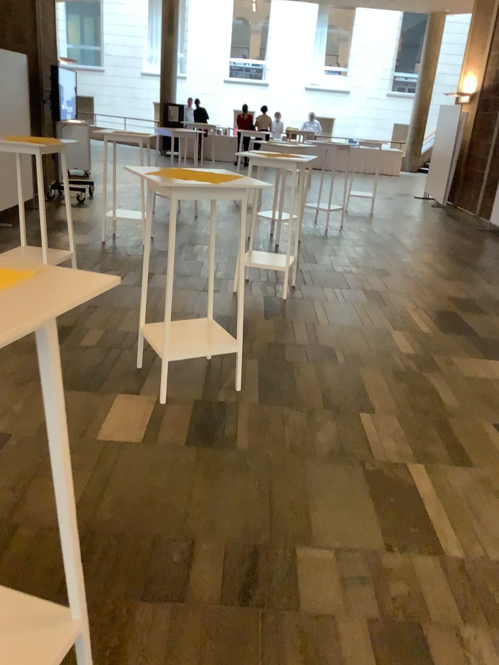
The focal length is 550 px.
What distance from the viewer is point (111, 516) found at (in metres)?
2.18

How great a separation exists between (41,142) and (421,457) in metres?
3.40

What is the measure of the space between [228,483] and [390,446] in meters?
0.89

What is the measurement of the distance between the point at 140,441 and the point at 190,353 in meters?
0.53

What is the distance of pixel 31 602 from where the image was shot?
1444mm

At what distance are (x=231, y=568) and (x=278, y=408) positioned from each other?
47.2 inches

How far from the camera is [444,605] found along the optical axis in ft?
6.25

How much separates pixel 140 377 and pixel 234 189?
127cm

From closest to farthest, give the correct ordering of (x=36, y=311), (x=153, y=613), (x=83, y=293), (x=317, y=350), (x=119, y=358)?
(x=36, y=311) → (x=83, y=293) → (x=153, y=613) → (x=119, y=358) → (x=317, y=350)

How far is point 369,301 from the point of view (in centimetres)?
495

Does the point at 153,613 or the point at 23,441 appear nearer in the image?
the point at 153,613

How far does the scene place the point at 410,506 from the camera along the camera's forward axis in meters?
2.38

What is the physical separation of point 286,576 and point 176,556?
40cm

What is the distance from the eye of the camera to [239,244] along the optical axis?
119 inches

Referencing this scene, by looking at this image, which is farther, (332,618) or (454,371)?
(454,371)

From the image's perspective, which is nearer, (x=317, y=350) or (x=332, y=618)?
(x=332, y=618)

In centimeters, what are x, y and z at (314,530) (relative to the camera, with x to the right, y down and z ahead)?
(25, 80, 221)

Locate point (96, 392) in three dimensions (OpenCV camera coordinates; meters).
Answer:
(-0.87, 0.35, 3.12)

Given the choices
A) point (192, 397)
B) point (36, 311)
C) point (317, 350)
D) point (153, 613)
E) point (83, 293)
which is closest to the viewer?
point (36, 311)

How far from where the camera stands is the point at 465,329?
4496 mm

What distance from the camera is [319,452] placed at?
2.71 meters

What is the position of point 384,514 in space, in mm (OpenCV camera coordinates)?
(562, 772, 2320)

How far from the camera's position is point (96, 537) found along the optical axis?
2.06m
